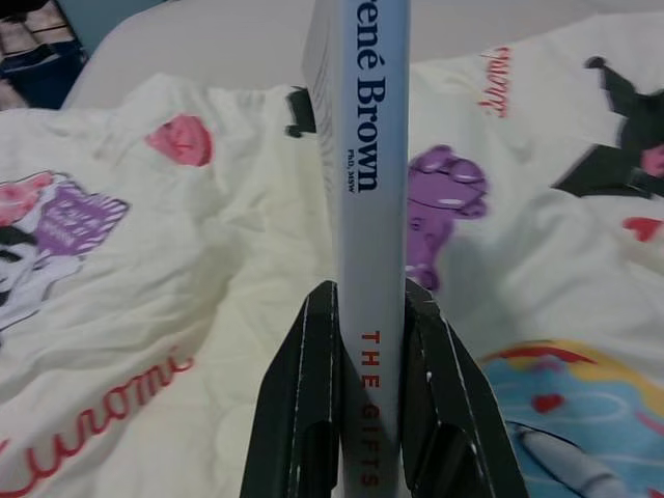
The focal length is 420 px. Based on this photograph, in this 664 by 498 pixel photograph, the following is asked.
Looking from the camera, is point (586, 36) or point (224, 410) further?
point (586, 36)

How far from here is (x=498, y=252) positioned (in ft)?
0.867

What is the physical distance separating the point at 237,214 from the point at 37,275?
0.154m

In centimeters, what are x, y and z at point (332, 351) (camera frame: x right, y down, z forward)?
(-0.1, 1.8, 7.5)

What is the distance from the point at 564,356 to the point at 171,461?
21.7 centimetres

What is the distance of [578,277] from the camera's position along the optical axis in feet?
0.803

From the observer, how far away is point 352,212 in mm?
72

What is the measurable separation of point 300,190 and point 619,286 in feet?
0.810

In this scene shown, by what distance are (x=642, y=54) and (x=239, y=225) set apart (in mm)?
423

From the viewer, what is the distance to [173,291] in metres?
0.302

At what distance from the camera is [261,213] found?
367 mm

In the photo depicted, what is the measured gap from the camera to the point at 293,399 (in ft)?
0.220

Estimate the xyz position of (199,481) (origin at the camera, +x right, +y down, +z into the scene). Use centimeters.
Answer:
(-7.3, 12.4, 22.4)

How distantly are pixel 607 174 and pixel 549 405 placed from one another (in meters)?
0.210

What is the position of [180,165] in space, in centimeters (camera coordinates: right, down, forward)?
(-14.8, -7.7, 40.0)

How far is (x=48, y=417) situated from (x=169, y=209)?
17.6cm

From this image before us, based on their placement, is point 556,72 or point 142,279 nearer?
point 142,279

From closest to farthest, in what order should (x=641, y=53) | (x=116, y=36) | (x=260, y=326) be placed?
(x=260, y=326) < (x=641, y=53) < (x=116, y=36)

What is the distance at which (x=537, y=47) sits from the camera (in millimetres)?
463

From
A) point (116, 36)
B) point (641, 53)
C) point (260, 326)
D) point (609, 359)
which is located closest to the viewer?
point (609, 359)

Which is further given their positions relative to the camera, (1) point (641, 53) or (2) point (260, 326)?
(1) point (641, 53)

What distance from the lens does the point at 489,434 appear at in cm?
6.4

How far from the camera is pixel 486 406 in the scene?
0.220 feet
